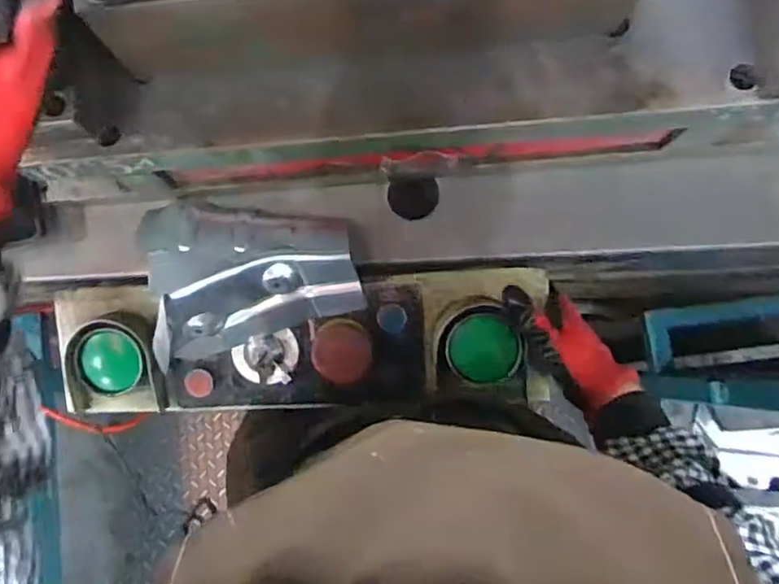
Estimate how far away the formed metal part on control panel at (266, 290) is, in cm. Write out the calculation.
Edges: (149, 286), (363, 287)
Real span ≈ 20.5 cm
Span in pixels = sqrt((363 - 149)^2 + (287 - 286)^2) = 214 px
Focal length ≈ 640 px
Depth = focal length * real span / span in pixels = 640 * 20.5 / 214 = 61.3 cm
